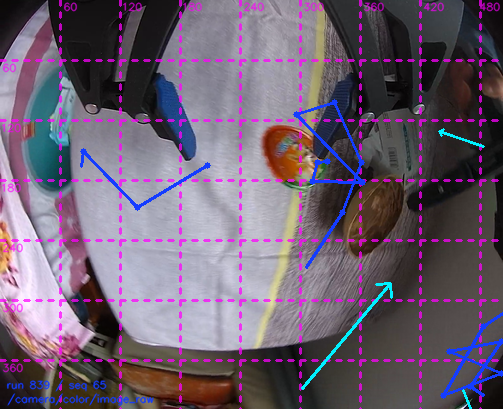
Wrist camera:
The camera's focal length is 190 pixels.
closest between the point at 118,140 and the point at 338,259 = point at 118,140
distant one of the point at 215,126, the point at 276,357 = point at 276,357
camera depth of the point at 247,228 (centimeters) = 19.7
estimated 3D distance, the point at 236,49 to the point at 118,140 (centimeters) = 14.0
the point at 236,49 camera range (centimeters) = 13.2
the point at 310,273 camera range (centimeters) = 23.5
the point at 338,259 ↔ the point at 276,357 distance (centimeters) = 87.5
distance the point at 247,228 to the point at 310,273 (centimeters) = 10.9
